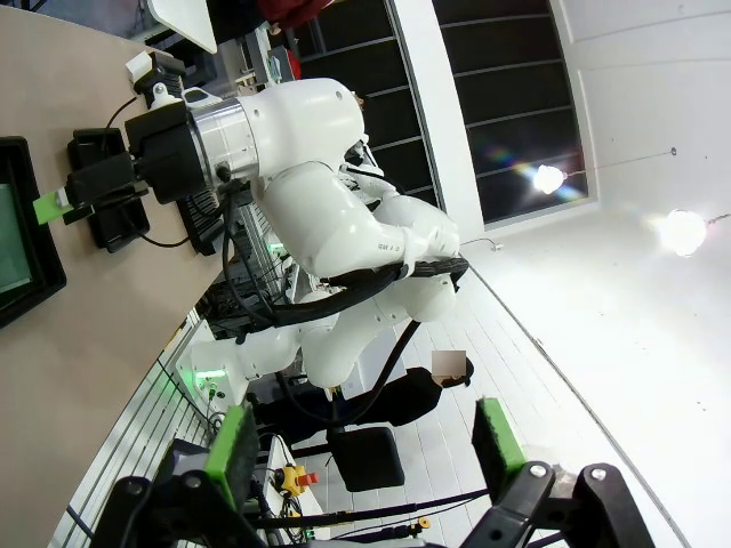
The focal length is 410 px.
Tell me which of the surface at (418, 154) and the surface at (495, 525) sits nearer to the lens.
The surface at (495, 525) is nearer.
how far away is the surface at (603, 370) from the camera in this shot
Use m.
The depth is 2.57 m.
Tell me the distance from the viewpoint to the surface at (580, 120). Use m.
Roughly 4.53 m.
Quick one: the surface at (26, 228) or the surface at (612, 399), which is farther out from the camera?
The surface at (612, 399).
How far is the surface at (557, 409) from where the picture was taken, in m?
2.47 m or so.
